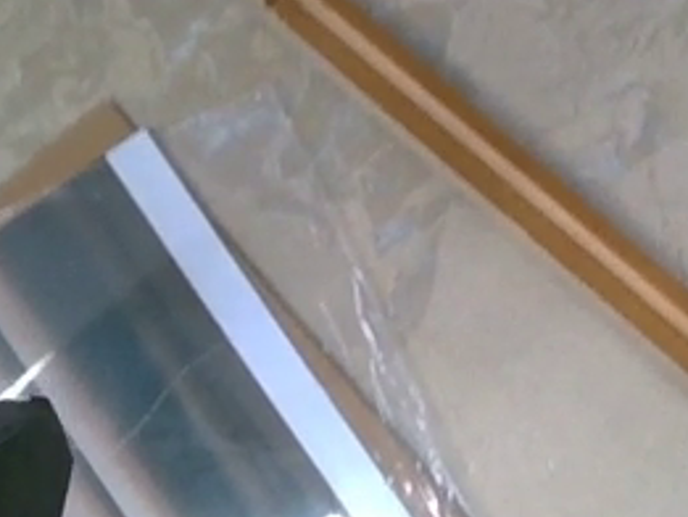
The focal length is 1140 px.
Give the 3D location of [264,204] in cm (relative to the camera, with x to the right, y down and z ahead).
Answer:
(-2.7, -1.9, 40.1)

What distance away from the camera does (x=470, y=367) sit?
0.39 m

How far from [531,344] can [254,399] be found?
97 mm

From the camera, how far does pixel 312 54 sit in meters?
0.40

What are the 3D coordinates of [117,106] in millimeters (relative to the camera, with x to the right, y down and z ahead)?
(-79, -54, 408)

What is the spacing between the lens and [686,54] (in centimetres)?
38.9

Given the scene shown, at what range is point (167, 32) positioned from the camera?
40.9 cm

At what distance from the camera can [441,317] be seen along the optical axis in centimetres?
39.2

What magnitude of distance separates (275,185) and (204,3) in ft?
0.23

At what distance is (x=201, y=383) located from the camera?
1.300 ft

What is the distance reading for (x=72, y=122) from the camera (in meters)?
0.41

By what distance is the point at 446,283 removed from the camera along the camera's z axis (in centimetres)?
39.2

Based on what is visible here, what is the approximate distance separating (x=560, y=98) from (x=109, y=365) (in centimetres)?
18.1

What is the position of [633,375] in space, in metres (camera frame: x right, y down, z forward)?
(0.100, 0.040, 0.383)

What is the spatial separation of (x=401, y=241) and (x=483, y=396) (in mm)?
61

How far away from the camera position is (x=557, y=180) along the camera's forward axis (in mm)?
390
